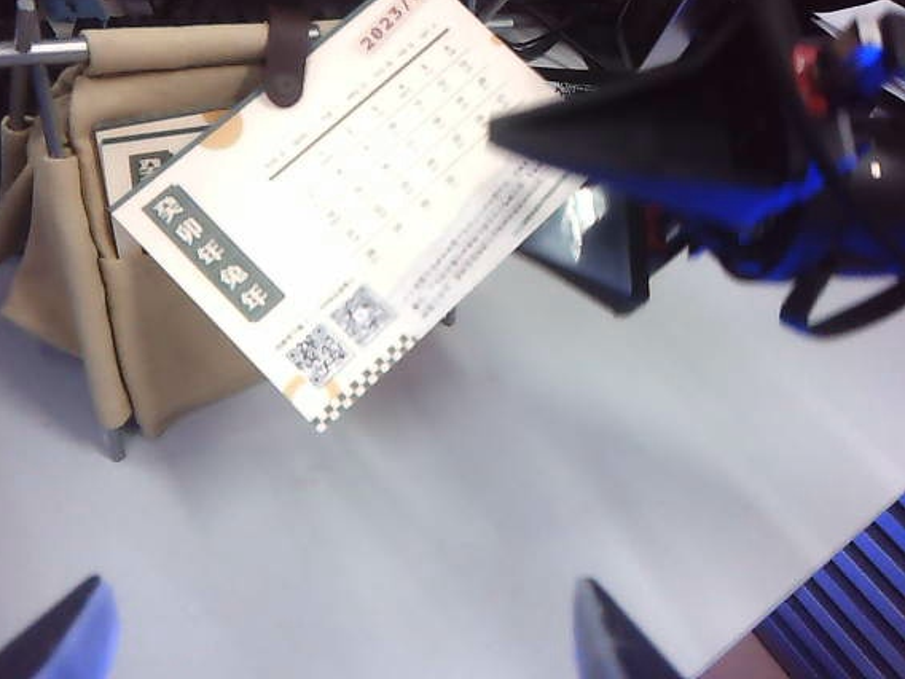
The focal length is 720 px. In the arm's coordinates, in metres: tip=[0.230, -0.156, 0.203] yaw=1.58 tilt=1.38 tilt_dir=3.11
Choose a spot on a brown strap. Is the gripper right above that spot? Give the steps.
Brown strap: pixel (289, 56)
Going straight down, the gripper lands: below the picture
Error right in the picture ≈ -0.033 m
Error up in the picture ≈ 0.194 m
Picture right, in the arm's axes = (cos(yaw), sin(yaw)) = (cos(1.58), sin(1.58)) = (-0.009, 1.000)
Picture up, in the arm's axes = (-sin(yaw), cos(yaw)) = (-1.000, -0.009)
Move = error right × picture right + error up × picture up = -0.033 × (-0.009, 1.000) + 0.194 × (-1.000, -0.009) = (-0.194, -0.035) m
New position = tip + move = (0.230, -0.156) + (-0.194, -0.035) = (0.036, -0.191) m
Distance to move = √((-0.194)² + (-0.035)²) = 0.197 m
Lined up (within 0.02 m)? 0.197 ≥ 0.02, so no
